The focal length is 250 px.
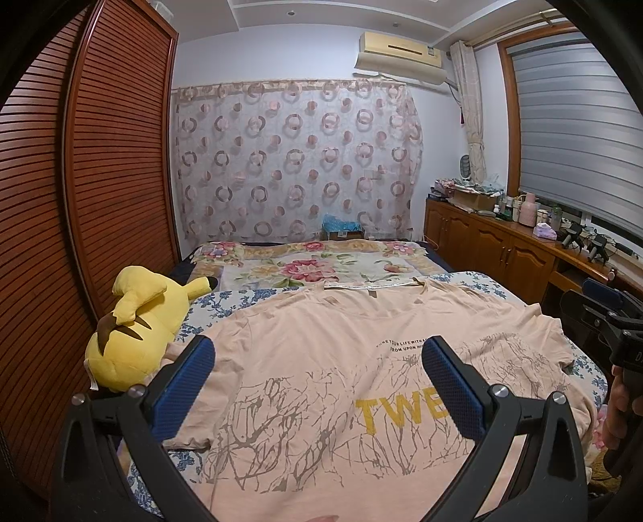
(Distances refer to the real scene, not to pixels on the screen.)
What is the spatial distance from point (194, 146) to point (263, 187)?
29.93 inches

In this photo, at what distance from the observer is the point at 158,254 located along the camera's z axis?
40.03 inches

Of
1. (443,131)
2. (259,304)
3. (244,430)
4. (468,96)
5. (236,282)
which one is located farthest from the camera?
(443,131)

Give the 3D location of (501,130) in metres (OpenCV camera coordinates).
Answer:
(1.553, -1.166, 1.429)

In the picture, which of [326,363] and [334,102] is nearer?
[326,363]

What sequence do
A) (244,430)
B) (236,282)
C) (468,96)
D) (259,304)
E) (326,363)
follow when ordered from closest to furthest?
(244,430)
(326,363)
(259,304)
(236,282)
(468,96)

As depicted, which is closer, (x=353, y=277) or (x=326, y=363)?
(x=326, y=363)

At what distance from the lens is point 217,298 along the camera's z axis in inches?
17.76

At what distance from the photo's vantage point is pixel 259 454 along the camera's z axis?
0.589ft

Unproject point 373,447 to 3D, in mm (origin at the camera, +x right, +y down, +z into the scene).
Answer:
(52, 174, 187)

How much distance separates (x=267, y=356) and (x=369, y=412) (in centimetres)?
15.4

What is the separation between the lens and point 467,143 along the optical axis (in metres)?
1.817

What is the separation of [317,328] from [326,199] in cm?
190.6

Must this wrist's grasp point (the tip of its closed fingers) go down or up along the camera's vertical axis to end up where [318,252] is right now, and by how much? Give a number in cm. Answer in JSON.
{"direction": "up", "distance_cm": 12.0}

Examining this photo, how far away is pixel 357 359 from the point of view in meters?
0.309

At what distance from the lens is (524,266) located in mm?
1096

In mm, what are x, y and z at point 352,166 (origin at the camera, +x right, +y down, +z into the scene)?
(290, -891, 2054)

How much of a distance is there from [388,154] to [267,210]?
3.945 ft

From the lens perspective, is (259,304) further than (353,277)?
No

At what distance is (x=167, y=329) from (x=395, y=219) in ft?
6.985

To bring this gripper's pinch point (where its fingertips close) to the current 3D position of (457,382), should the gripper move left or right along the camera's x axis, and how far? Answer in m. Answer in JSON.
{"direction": "right", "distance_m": 0.050}

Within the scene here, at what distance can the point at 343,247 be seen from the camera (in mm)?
1516

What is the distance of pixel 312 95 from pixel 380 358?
2171 millimetres

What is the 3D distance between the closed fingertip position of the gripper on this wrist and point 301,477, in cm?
15.5

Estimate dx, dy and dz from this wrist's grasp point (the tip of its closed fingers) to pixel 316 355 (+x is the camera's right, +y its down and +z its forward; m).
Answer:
(-0.004, 0.085, 0.187)

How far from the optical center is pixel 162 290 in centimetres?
55.0

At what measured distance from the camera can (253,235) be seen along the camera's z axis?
217.7 cm
